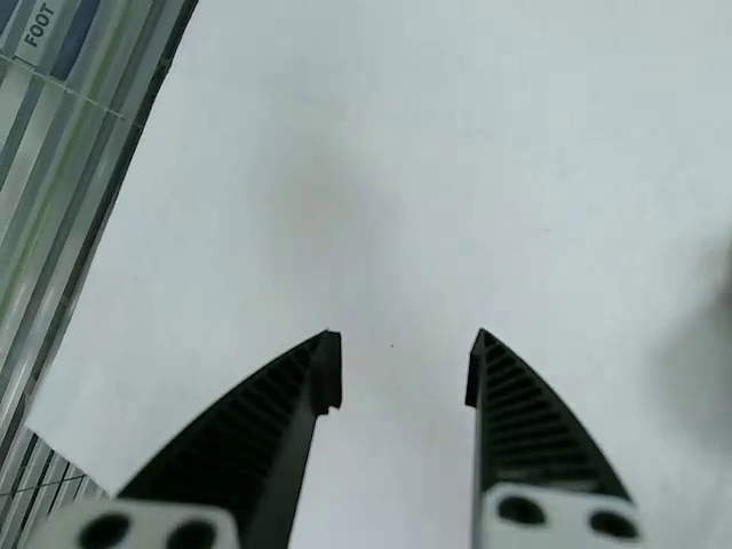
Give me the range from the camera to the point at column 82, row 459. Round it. Roughly 0.36 meters
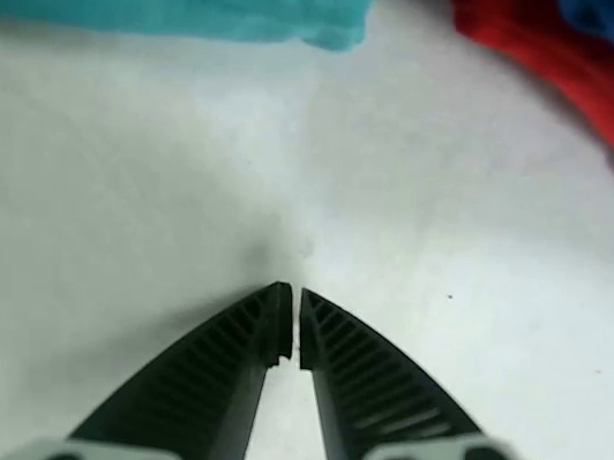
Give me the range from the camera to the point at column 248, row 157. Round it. Roughly 0.12 meters
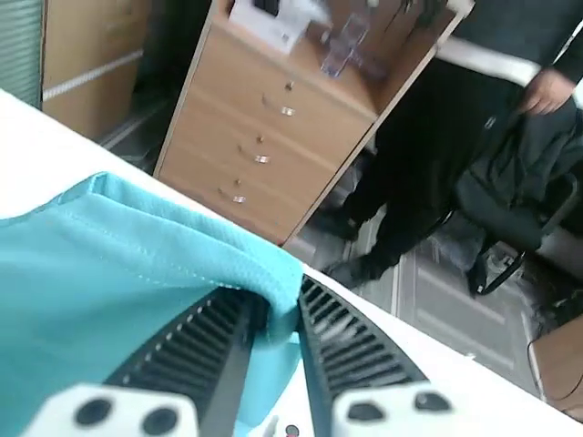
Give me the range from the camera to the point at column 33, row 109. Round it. Roughly 0.44 meters
